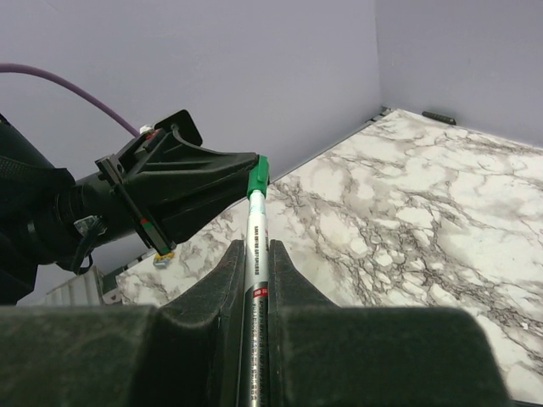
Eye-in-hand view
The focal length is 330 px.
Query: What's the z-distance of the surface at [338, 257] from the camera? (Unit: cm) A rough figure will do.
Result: 50
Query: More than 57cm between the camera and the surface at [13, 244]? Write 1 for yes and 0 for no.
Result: 0
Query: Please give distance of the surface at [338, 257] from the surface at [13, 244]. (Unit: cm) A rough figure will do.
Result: 39
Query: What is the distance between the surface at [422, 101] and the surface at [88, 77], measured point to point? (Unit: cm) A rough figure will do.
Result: 65
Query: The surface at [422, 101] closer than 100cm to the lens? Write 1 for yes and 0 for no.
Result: 1
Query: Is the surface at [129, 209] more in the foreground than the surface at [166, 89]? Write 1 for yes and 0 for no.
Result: 1
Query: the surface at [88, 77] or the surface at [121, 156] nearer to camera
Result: surface at [121, 156]
